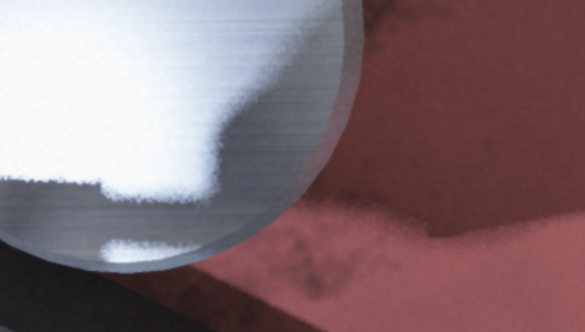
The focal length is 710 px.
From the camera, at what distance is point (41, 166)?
12.0cm

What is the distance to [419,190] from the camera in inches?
6.49

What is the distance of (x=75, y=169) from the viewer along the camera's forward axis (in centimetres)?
12.0

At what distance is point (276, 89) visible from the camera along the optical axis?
0.119m

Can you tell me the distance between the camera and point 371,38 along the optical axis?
15.3 cm

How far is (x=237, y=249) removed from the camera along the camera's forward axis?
0.165 m

